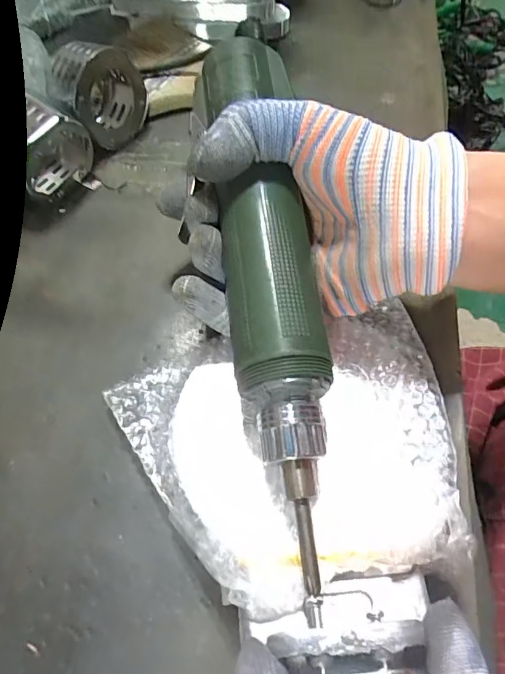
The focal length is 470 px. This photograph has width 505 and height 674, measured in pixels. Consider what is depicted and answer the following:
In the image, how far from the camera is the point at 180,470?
19.9 centimetres

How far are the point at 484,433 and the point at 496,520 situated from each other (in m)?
0.06

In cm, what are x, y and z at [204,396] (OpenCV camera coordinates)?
(-2.2, 2.7, 21.5)

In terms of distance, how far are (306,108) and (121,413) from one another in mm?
156

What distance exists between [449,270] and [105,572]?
0.19m

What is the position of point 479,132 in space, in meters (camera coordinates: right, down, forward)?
(0.629, -0.568, 1.317)

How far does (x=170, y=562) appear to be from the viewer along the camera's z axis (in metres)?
0.20

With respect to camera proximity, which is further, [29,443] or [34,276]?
[34,276]

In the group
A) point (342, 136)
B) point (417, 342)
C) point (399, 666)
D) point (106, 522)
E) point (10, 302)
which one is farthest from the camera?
point (10, 302)

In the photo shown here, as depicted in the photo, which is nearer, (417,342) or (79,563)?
(79,563)

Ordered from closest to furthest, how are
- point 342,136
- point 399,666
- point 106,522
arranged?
point 399,666 → point 342,136 → point 106,522

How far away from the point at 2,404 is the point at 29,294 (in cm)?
6.6

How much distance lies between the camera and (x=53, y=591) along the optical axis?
198 mm

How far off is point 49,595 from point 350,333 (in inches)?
6.82

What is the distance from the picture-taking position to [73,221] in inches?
11.78

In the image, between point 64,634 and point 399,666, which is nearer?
point 399,666

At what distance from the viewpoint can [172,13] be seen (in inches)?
15.28

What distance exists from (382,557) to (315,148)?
0.527ft

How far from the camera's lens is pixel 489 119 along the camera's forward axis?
1.33 m

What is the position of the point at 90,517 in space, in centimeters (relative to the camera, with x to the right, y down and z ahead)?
(-7.2, 8.0, 21.1)

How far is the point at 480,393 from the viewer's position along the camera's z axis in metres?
0.36

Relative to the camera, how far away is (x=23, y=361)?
0.25m

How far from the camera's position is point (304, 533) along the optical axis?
0.17 m
